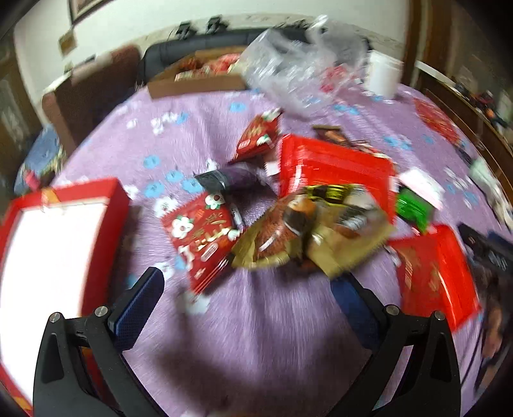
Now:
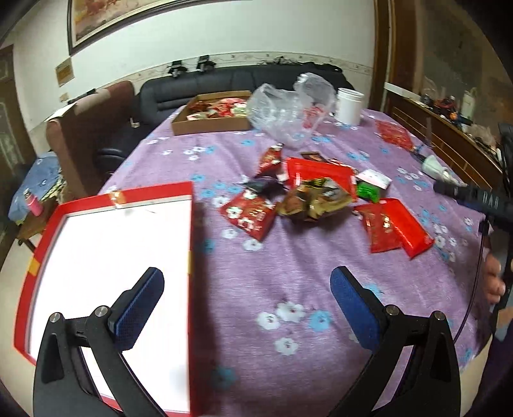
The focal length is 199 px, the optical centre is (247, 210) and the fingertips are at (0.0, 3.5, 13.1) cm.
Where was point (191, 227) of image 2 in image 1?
[92, 258]
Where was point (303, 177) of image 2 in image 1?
[307, 176]
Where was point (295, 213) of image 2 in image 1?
[274, 262]
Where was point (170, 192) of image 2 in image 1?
[92, 192]
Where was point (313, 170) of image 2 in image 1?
[328, 163]
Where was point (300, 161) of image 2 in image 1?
[308, 143]
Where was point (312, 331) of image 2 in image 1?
out of view
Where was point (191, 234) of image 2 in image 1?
[89, 271]
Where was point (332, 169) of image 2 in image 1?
[362, 161]
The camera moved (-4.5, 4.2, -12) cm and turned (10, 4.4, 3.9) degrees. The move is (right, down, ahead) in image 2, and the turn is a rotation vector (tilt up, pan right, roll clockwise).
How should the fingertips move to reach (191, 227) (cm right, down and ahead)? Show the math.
Same point in image 1: (92, 258)
Lens distortion: too large to triangulate
Depth by eye ≈ 20.4 cm
Right of the camera ≈ -5.9 cm
Down from the camera ≈ 1.8 cm
Offset = (right, down, depth) - fingertips = (-5.9, 1.8, 20.4) - (0.0, 3.5, 13.1) = (-5.9, -1.7, 7.3) cm
Would closing now pinch that exact spot? no
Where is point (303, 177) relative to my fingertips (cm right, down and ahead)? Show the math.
Same point in image 1: (307, 176)
Lens distortion: small
Corrected for the turn = (307, 176) rotated by (-10, -4.4, -3.9) degrees = (289, 208)
Shift in y = 208 - 177 = 31 px
Pixels from centre = 208 - 210 = -2 px
Depth = (focal length * move down - pixels from centre * move ahead) / shift = (199 * 4.2 - (-2) * (-12)) / 31 = (835.8 - 24) / 31 = 811.8 / 31 = 26.2 cm
Right of the camera ≈ 7.7 cm
Down from the camera ≈ -4.5 cm
Offset = (right, down, depth) - fingertips = (7.7, -4.5, 26.2) - (0.0, 3.5, 13.1) = (7.7, -8.0, 13.1) cm
Would closing now pinch that exact spot? no
